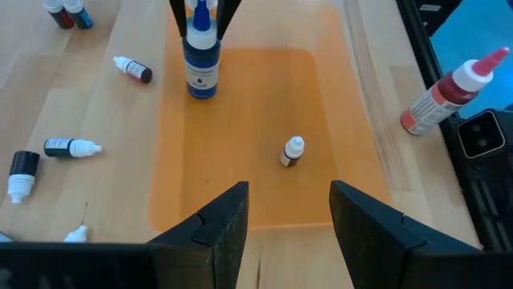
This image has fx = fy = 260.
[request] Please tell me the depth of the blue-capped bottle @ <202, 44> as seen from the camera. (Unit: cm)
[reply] Roughly 23.0 centimeters.
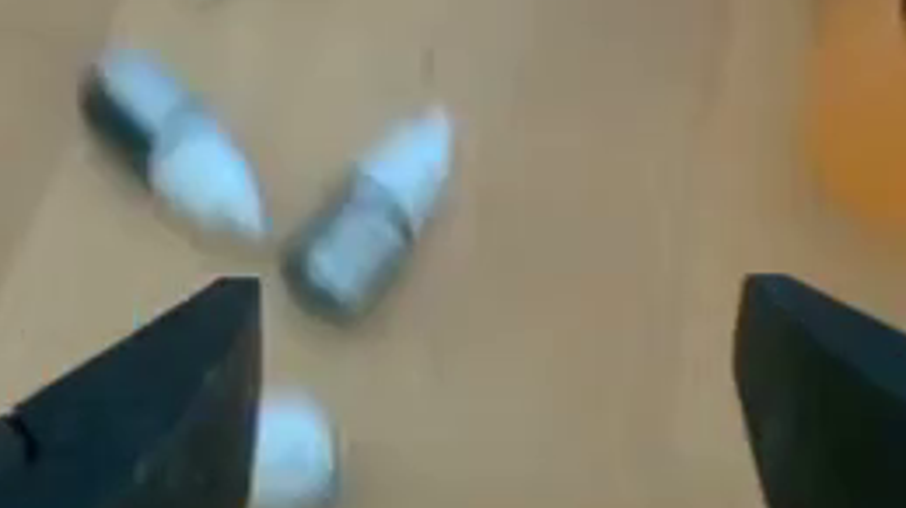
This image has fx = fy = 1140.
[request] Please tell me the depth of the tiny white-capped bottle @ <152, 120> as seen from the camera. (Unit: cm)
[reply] Roughly 23.6 centimeters.
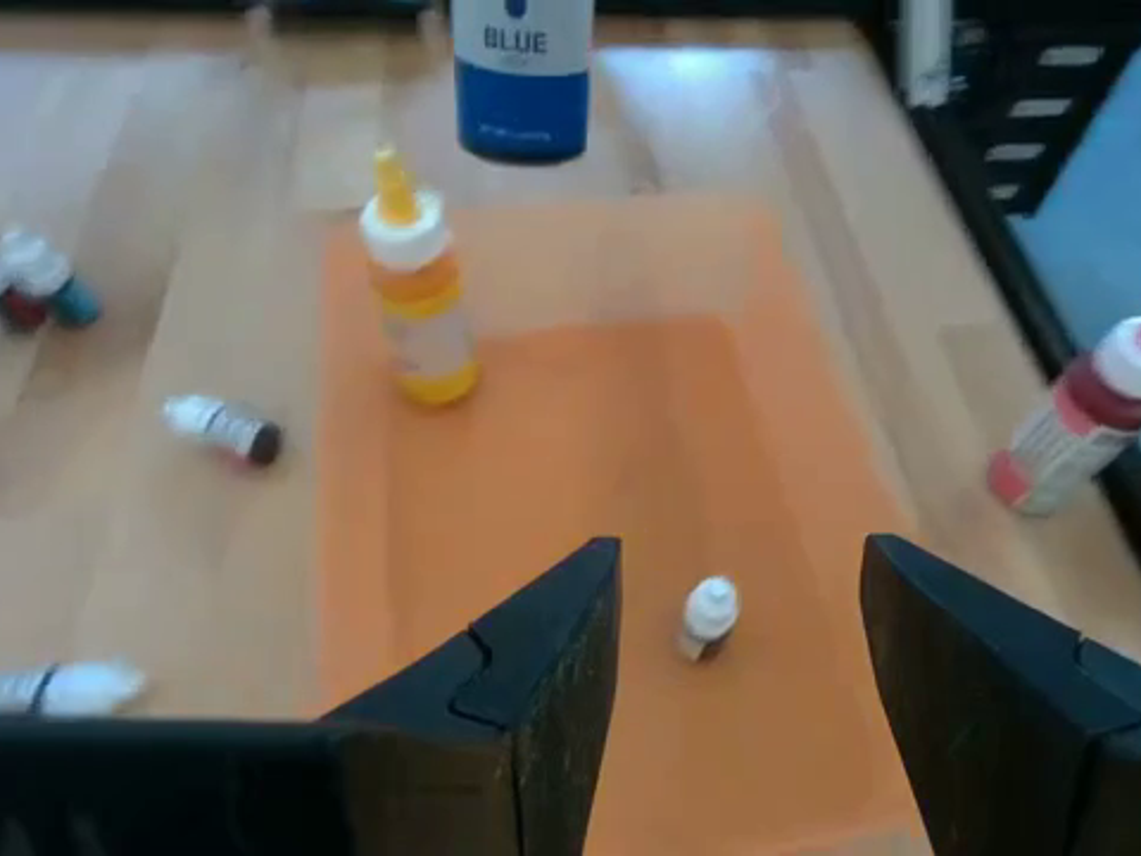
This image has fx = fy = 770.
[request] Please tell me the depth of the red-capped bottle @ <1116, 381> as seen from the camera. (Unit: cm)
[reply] Roughly 27.5 centimeters.
